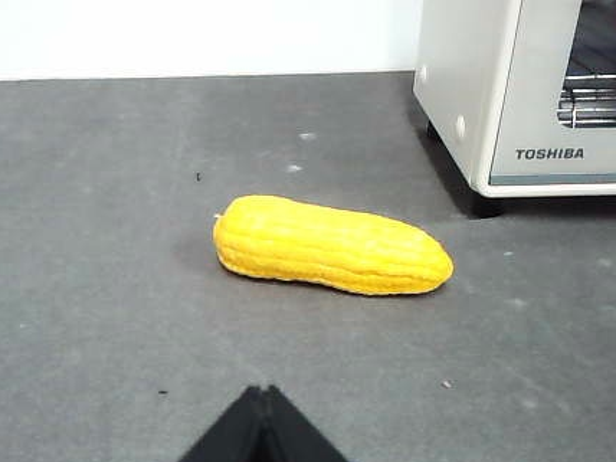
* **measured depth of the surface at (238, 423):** 4.2 in
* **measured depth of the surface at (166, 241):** 16.5 in
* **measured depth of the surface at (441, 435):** 11.0 in
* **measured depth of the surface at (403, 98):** 26.5 in
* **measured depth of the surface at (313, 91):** 27.4 in
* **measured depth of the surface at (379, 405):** 11.5 in
